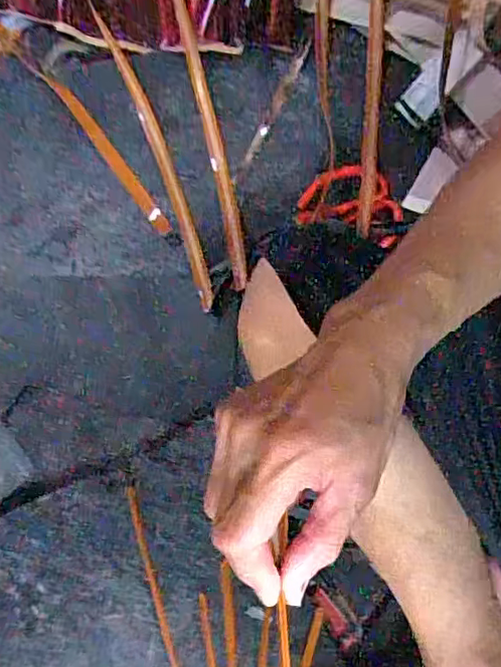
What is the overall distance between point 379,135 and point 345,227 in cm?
11.6

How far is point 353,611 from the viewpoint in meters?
0.50

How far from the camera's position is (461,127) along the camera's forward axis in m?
0.69

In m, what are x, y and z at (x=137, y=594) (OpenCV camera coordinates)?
(-0.104, 0.241, 0.503)

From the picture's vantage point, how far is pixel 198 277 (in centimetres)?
66.6

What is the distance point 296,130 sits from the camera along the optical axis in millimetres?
726

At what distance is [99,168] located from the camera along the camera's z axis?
72.5cm

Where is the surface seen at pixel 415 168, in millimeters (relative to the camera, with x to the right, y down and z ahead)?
(190, -181, 687)

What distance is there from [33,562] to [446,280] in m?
0.44

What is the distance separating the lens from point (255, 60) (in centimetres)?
73.3

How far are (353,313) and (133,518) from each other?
33.5 cm

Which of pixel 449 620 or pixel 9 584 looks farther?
pixel 9 584

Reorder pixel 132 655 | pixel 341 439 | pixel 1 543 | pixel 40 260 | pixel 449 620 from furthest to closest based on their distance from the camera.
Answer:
1. pixel 40 260
2. pixel 1 543
3. pixel 132 655
4. pixel 449 620
5. pixel 341 439

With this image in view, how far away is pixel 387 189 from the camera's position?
0.68 m

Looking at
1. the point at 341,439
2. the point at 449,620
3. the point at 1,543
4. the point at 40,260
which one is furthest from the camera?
the point at 40,260

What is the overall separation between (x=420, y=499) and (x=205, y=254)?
38.4 centimetres

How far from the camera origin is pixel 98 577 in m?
0.51

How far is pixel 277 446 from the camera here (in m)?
0.24

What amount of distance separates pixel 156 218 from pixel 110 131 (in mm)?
125

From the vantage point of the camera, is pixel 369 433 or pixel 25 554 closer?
pixel 369 433

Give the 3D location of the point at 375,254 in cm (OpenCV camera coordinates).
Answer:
(14.0, -8.2, 65.4)

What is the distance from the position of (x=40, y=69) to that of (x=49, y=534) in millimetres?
537

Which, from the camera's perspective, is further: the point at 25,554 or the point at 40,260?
the point at 40,260
